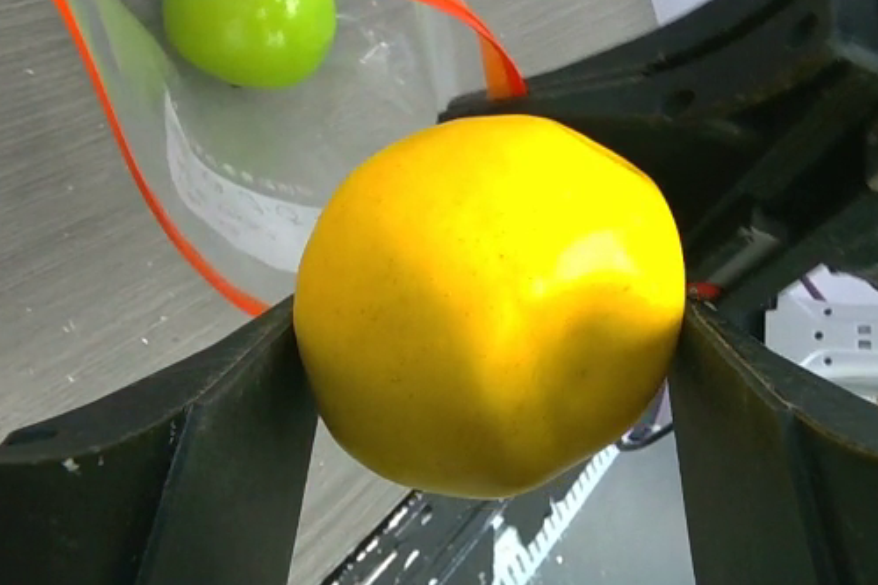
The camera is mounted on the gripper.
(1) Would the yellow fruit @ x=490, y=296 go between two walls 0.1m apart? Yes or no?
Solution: Yes.
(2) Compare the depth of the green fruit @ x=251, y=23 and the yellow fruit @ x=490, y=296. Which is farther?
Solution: The green fruit is further.
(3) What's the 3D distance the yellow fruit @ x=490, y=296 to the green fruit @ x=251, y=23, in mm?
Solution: I'd say 256mm.
